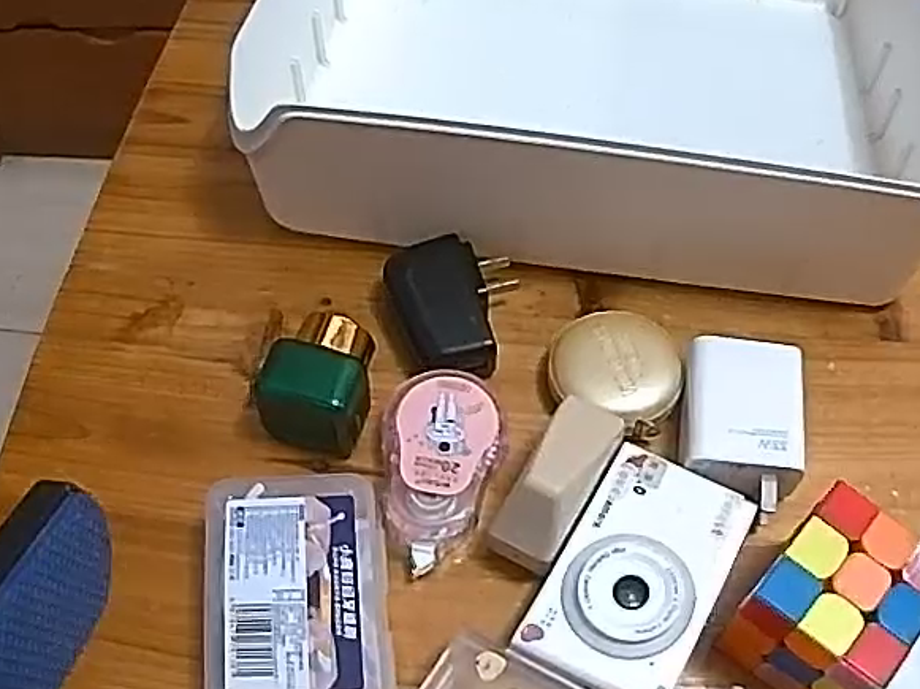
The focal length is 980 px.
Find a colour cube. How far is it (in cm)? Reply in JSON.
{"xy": [835, 613], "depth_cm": 26.8}
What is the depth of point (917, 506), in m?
0.348
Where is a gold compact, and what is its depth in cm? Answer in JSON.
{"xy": [615, 363], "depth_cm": 36.7}
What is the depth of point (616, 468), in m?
0.335
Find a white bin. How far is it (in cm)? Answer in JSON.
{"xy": [588, 56], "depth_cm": 51.1}
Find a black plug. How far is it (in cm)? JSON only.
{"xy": [439, 284], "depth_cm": 37.9}
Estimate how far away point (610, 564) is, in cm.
30.8
